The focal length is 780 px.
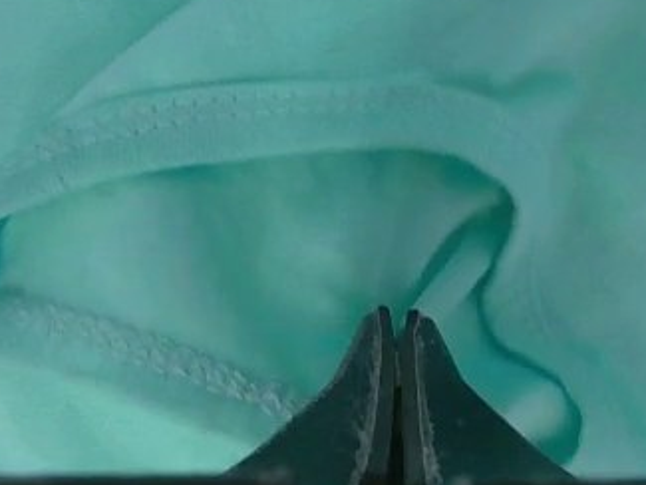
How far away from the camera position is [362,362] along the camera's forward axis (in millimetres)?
117

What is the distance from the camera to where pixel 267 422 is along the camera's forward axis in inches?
6.97

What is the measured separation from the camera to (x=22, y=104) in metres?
0.17

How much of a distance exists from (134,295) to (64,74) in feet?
0.16

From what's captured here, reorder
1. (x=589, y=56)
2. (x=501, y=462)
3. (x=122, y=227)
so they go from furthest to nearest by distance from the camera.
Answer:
(x=122, y=227) > (x=589, y=56) > (x=501, y=462)

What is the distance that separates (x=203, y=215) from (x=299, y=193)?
0.83 inches

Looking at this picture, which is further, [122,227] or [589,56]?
[122,227]

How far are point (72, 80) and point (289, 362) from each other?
0.07 m

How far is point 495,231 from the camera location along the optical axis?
0.536 ft

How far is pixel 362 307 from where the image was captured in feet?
0.56

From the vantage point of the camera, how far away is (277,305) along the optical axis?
175mm

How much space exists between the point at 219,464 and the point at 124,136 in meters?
0.08

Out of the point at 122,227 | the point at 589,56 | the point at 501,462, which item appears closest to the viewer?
the point at 501,462

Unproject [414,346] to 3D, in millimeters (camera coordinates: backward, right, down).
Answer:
(-124, 15, 17)

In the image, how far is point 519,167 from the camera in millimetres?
155

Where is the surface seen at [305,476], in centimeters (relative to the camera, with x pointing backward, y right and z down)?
(-7.7, -0.2, 2.3)

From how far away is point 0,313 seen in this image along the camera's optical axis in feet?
0.58

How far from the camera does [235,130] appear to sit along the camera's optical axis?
0.510ft

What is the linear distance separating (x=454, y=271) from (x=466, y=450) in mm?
85

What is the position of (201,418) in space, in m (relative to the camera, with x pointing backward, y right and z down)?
(-0.179, -0.027, 0.039)

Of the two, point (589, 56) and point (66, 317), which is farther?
point (66, 317)

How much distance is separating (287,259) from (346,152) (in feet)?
0.09
